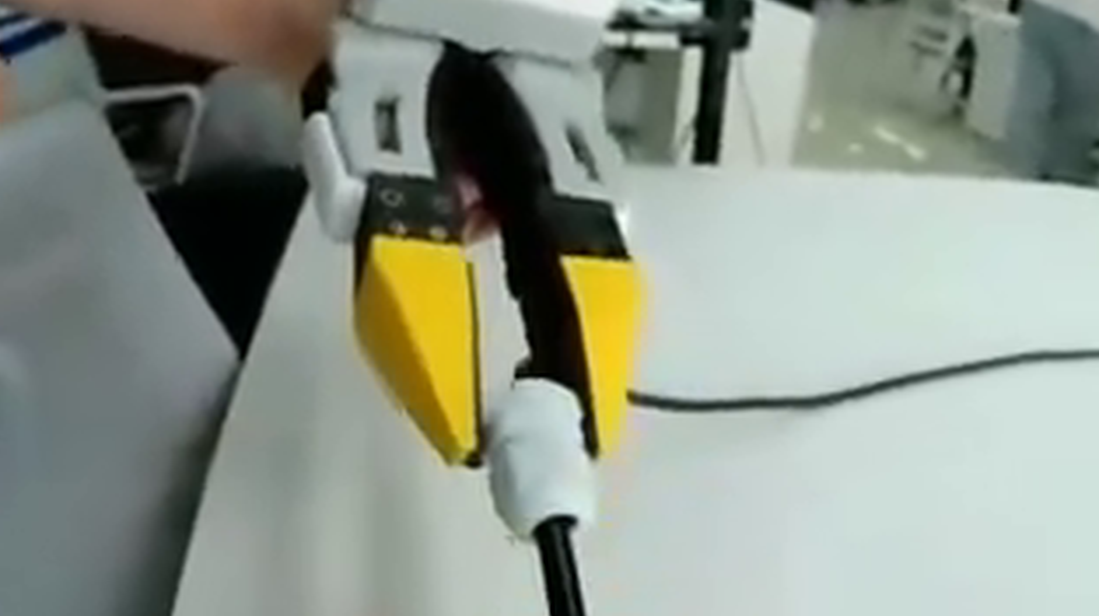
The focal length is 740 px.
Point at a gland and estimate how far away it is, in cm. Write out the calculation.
Pixel: (537, 449)
Edge pixels: (485, 468), (584, 446)
Size in the image = sqrt((584 - 485)^2 + (468 - 446)^2) = 101 px
Real size ≈ 2.0 cm
Depth = focal length * real size / size in the image = 740 * 2.0 / 101 = 14.7 cm
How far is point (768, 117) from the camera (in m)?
2.09
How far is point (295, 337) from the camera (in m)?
0.41
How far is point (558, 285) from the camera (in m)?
0.18
